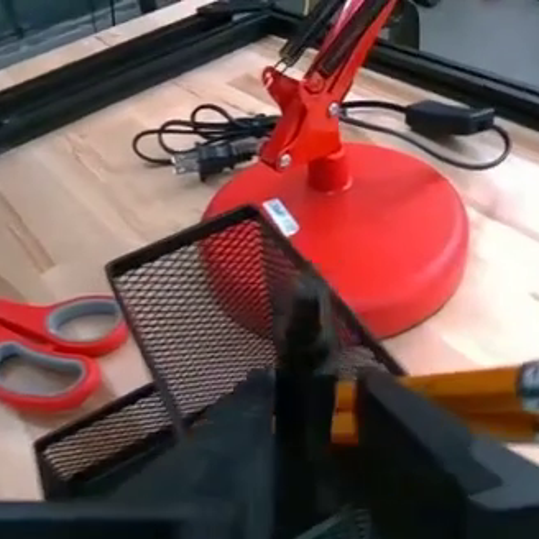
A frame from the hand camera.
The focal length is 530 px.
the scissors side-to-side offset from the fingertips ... 5.9 inches to the left
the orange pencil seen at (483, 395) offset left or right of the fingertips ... 1.2 inches to the right
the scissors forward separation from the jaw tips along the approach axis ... 6.6 inches
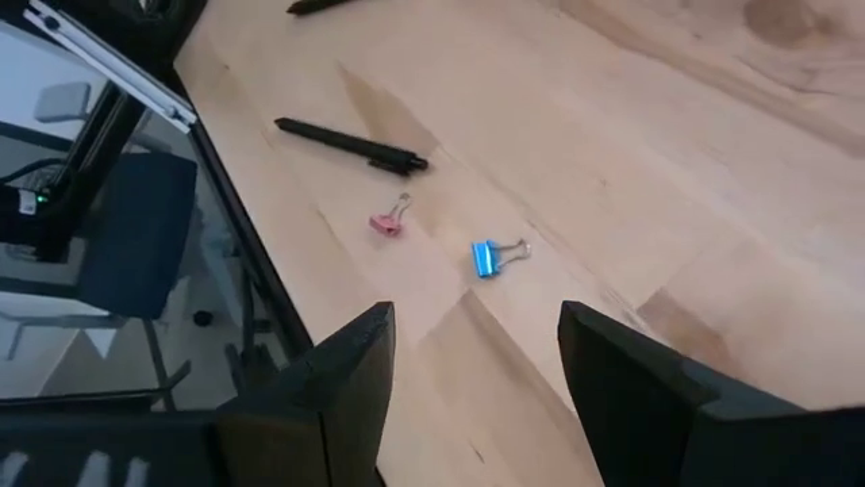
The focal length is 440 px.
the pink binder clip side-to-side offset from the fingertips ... 1.6 inches to the left
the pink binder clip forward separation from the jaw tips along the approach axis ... 5.0 inches
